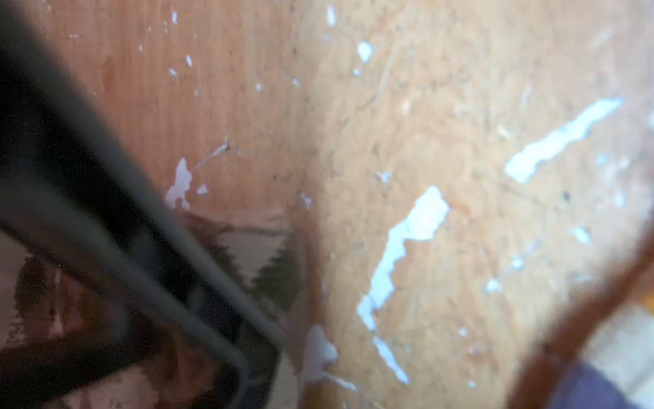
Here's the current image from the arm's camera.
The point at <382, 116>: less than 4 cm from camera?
Nope
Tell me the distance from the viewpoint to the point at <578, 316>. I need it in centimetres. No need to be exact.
About 8 cm
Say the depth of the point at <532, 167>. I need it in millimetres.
About 82 mm
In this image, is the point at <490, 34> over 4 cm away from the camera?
Yep
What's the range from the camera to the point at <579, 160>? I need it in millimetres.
About 80 mm
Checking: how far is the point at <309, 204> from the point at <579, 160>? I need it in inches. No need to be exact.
About 2 in
